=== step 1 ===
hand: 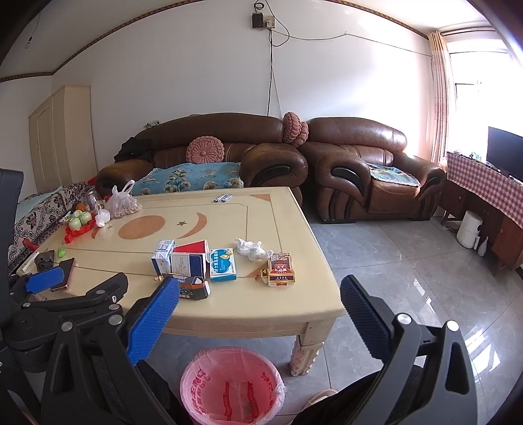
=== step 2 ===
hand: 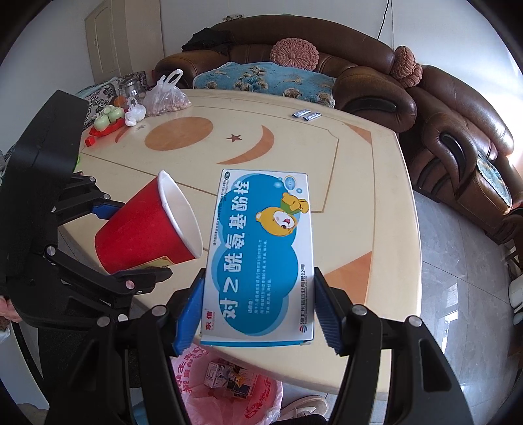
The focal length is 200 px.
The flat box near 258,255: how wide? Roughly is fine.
6 centimeters

